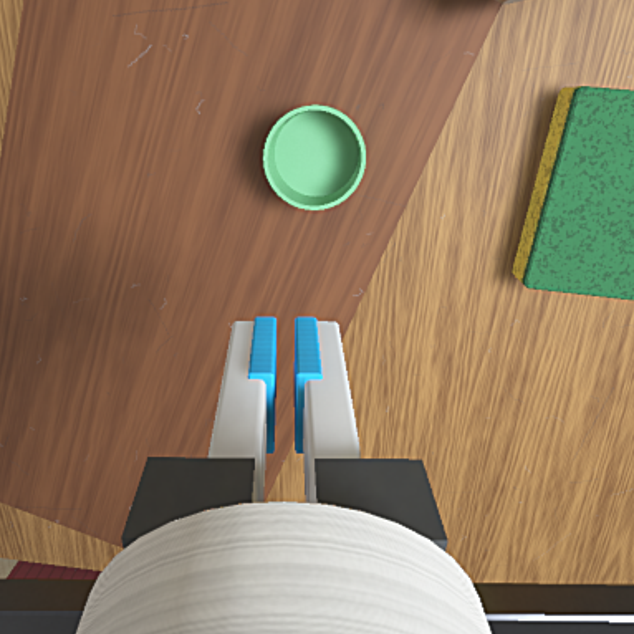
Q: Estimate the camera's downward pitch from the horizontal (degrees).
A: 65
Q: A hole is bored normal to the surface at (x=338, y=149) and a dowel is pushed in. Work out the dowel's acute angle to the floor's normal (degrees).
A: 0
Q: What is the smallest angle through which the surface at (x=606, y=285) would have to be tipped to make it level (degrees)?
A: 0
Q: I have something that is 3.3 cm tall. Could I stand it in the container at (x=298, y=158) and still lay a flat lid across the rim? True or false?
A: False.
